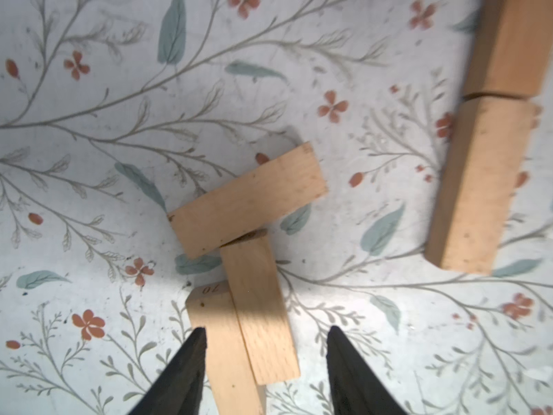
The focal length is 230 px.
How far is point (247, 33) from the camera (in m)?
0.110
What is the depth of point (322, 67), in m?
0.111
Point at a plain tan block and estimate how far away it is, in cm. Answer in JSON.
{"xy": [494, 121], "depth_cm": 10.0}
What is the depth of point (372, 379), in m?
0.067
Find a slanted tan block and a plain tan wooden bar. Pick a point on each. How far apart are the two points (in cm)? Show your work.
Slanted tan block: pixel (519, 25), depth ≈ 9.5 cm
Plain tan wooden bar: pixel (286, 183), depth ≈ 10.7 cm
Gap across the image ≈ 11.1 cm
Depth gap = 10.7 - 9.5 = 1.2 cm
Distance = √(gap across the image² + depth gap²) = √(11.1² + 1.2²) = 11.2 cm
